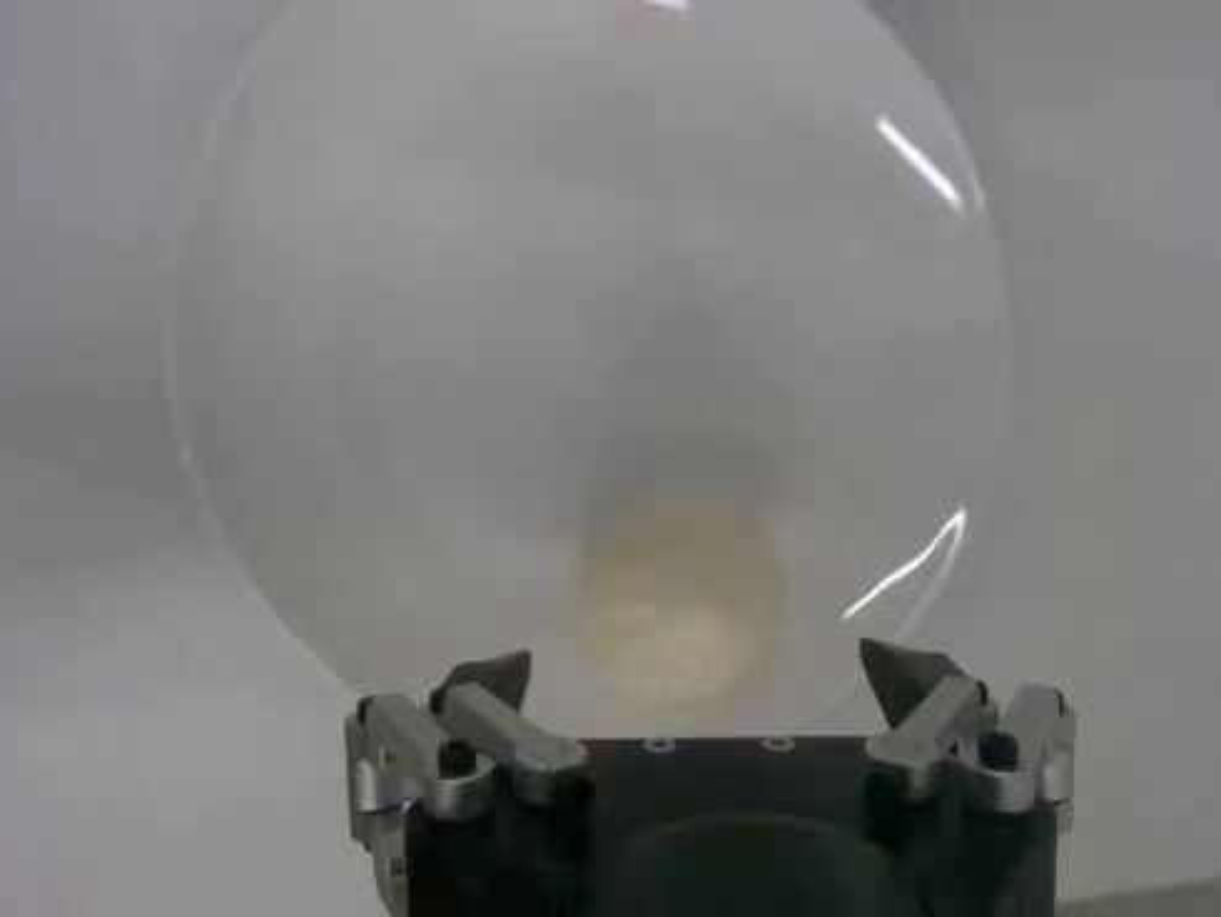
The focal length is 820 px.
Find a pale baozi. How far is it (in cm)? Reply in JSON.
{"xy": [674, 594], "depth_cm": 32.9}
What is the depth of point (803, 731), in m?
0.347
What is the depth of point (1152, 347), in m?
0.392
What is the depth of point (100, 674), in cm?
28.0
